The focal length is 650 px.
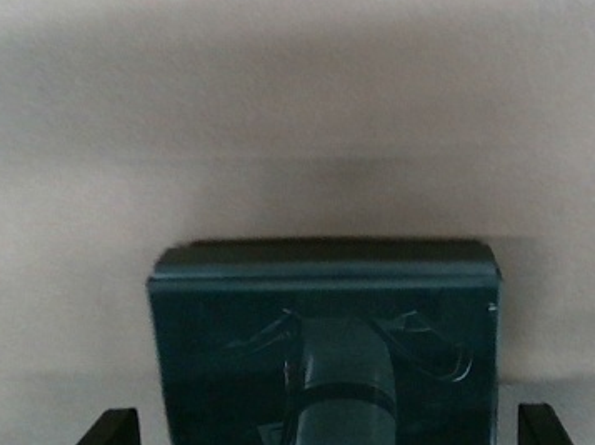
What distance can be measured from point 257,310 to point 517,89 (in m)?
0.07

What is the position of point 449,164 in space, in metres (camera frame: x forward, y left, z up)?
(0.130, -0.031, 0.012)

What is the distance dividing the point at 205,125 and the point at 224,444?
0.07 meters

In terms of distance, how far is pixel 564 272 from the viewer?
13.6 centimetres

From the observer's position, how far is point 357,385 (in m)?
0.13

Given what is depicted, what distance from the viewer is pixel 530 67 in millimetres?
121

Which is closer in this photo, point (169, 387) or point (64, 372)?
point (169, 387)

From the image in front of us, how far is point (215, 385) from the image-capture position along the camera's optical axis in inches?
5.31

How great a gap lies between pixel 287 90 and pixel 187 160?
26 millimetres

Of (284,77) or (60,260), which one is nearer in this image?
(284,77)

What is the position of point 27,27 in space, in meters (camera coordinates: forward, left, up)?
(0.132, 0.053, 0.039)

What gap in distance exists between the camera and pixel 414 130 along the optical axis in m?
0.13

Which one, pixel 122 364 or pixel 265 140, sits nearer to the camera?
pixel 265 140

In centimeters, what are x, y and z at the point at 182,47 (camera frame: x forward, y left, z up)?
(12.9, 2.3, 3.5)

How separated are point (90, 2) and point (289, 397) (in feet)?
0.29

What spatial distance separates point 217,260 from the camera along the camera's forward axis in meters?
0.13

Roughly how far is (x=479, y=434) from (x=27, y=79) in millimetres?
117

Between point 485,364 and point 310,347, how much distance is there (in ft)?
0.11

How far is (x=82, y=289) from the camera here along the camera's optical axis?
0.15 meters

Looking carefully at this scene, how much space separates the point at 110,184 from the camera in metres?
0.14

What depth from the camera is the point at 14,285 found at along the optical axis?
0.15m
